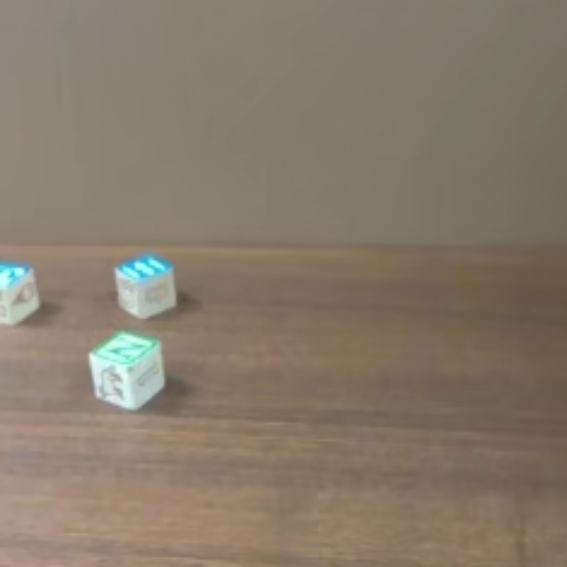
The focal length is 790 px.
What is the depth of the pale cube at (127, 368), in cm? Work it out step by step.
Actual size ≈ 4.1 cm
Endpoints: (127, 334), (127, 408)
Apparent size = 408 - 334 = 74 px
Depth = focal length · actual size / apparent size = 790 · 4.1 / 74 = 43.8 cm
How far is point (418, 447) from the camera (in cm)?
39.5
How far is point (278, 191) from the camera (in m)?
0.623
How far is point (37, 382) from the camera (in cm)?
45.6
